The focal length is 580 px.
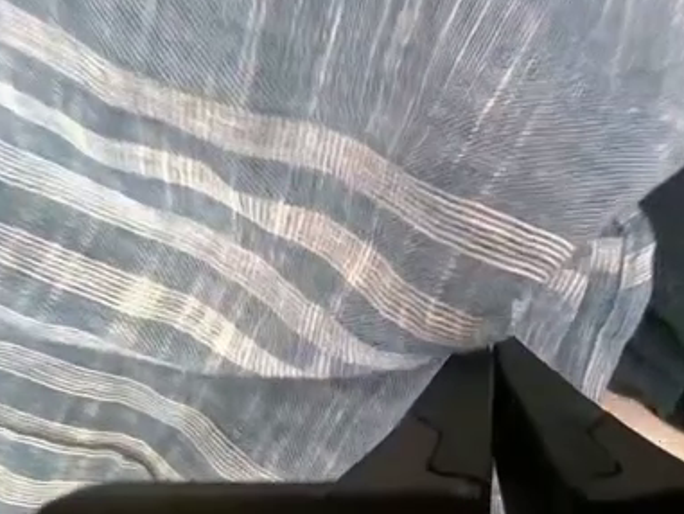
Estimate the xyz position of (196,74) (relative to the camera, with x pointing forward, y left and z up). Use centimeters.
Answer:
(11.2, 2.6, 3.3)

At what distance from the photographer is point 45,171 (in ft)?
0.419

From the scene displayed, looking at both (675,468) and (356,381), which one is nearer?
(675,468)

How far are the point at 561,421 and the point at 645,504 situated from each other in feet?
0.089

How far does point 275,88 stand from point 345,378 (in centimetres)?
5.9

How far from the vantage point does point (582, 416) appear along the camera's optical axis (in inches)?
2.73

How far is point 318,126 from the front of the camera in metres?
0.110

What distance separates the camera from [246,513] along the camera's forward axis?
0.037m

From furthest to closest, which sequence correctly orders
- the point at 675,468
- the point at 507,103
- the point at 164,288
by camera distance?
the point at 164,288
the point at 507,103
the point at 675,468

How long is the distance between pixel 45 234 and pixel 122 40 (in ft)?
0.151

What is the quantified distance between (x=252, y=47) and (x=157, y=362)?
73 millimetres

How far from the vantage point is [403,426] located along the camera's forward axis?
70 mm

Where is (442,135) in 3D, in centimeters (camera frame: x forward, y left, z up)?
(10.2, -1.8, 2.1)

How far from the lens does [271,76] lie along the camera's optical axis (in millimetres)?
108

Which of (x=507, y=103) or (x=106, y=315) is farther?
(x=106, y=315)

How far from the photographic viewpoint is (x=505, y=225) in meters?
0.104

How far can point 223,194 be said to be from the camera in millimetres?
123

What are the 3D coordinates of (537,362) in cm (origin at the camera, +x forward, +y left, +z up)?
(8.8, -3.1, -1.6)

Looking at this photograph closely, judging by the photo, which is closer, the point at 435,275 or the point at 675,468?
the point at 675,468

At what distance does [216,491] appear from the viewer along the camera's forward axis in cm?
3.7

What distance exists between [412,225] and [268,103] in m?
0.035

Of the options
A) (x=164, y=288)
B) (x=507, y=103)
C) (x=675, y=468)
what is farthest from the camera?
(x=164, y=288)

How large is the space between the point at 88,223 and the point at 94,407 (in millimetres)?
45
